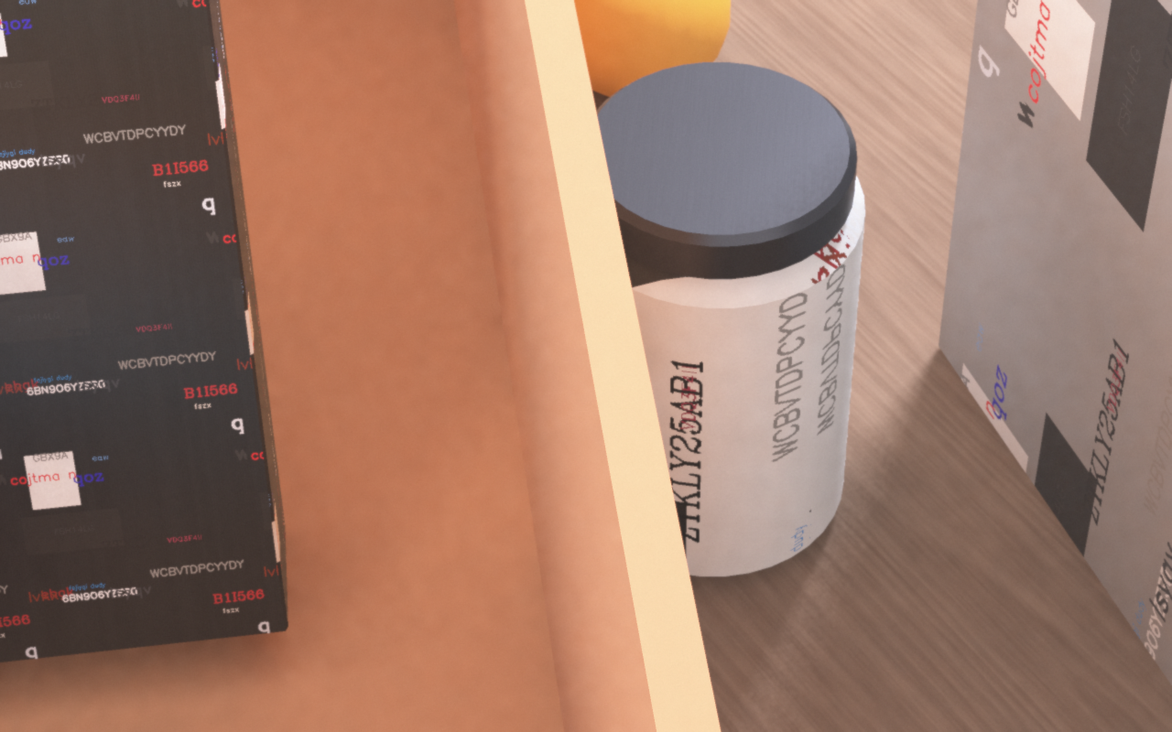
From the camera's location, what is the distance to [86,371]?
2.162 ft

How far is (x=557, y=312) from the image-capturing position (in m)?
0.56

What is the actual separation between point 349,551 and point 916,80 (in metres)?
0.27

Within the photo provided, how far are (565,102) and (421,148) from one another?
323 mm

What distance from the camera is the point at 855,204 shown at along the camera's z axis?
0.68 metres

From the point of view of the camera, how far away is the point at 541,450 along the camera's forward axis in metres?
0.67

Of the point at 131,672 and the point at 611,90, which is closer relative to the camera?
the point at 131,672

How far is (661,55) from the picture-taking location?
0.84m

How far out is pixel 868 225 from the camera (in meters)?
0.83

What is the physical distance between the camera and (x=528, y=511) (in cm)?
75.0

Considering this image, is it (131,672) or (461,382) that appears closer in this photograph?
(131,672)

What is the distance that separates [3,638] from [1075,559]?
0.29 meters

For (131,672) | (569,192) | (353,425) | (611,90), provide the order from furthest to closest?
(611,90)
(353,425)
(131,672)
(569,192)

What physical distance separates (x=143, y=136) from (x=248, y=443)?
8.6cm

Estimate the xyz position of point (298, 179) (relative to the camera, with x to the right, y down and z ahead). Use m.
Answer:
(-0.091, -0.059, 0.848)

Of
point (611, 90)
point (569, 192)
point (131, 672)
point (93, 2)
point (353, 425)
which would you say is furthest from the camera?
point (611, 90)

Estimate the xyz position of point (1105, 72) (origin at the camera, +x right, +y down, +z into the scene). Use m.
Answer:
(0.125, -0.071, 0.645)

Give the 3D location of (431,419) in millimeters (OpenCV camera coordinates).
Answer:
(-45, 16, 775)

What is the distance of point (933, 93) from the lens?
877mm

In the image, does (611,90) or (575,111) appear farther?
(611,90)

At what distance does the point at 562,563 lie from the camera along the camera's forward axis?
63.0 cm

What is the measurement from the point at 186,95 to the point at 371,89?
9.87 inches

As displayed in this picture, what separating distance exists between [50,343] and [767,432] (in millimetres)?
183
